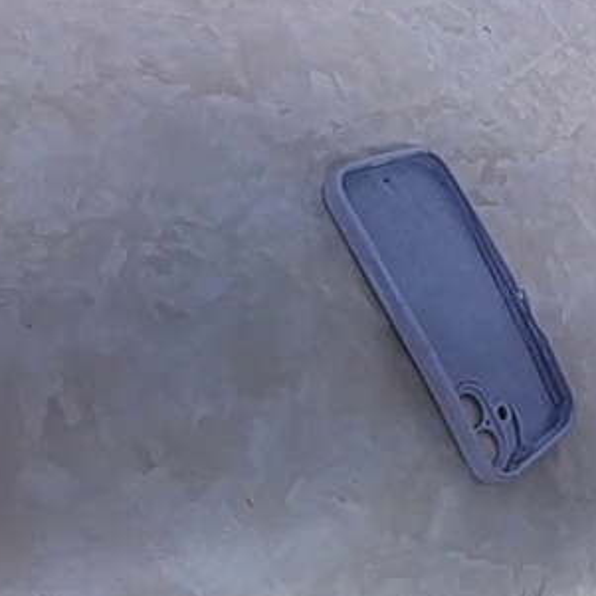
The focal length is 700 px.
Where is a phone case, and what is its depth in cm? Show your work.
Position in the image: (450, 315)
Edge pixels: (373, 155), (538, 457)
Apparent size = sqrt((538 - 373)^2 + (457 - 155)^2) = 344 px
True size: about 15.5 cm
Distance = focal length * true size / apparent size = 700 * 15.5 / 344 = 31.5 cm
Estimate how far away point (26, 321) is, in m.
0.20
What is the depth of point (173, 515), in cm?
21.5
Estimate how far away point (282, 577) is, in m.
0.23
